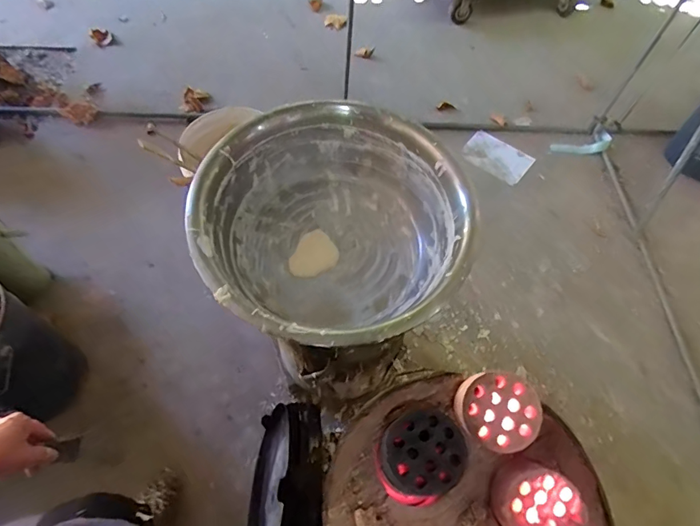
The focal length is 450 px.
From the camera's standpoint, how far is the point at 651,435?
1.401 m

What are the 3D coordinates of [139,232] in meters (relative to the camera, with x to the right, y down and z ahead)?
(-0.826, -0.120, 1.745)

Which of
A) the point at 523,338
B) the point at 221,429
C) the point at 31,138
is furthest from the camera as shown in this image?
the point at 31,138

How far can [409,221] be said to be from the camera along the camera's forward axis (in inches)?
42.75

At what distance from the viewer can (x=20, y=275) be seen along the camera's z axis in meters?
1.458

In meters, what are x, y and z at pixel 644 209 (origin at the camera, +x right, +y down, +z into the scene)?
(1.236, -0.224, 1.867)

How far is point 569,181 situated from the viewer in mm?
2004

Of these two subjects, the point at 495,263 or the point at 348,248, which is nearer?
the point at 348,248

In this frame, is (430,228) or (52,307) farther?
(52,307)

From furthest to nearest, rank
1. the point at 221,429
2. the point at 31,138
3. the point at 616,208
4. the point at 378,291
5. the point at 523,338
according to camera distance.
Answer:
the point at 31,138 → the point at 616,208 → the point at 523,338 → the point at 221,429 → the point at 378,291

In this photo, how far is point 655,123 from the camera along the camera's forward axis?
213.2cm

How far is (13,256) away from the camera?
1404mm

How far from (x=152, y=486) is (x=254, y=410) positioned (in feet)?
1.111

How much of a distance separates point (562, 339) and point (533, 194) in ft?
2.310

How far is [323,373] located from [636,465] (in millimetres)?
1004

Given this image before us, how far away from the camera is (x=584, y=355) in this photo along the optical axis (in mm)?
1534

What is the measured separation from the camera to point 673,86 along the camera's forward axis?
199.3 centimetres

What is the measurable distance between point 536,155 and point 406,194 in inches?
51.75

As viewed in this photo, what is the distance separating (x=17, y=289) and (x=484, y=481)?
156.6 centimetres

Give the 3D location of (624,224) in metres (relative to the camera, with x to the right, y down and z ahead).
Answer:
(1.126, -0.156, 1.825)

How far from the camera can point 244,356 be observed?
1.473m

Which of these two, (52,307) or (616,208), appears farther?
(616,208)

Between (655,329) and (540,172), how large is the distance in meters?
0.826
